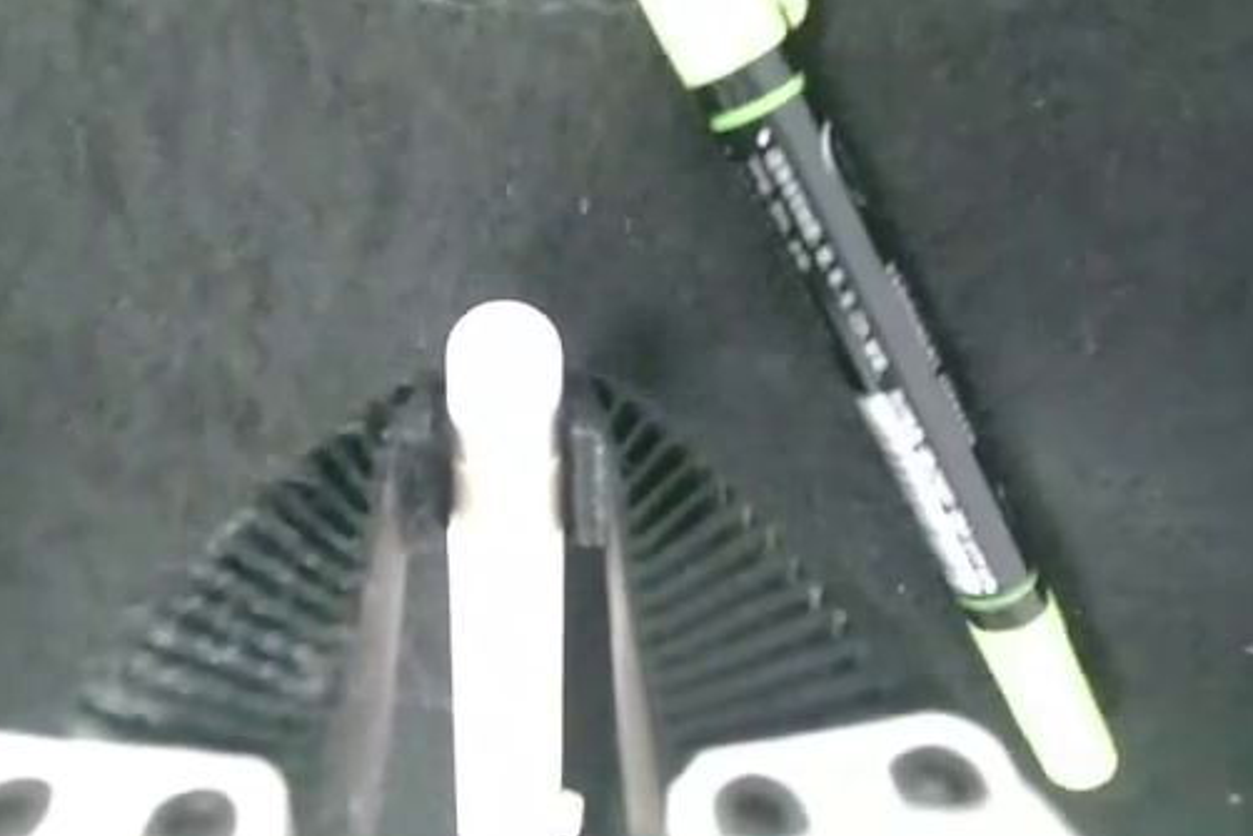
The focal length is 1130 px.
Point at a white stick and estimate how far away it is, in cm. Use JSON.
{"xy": [505, 355], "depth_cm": 11.5}
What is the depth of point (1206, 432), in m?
0.133
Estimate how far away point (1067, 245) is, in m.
0.128
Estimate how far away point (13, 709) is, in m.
0.153
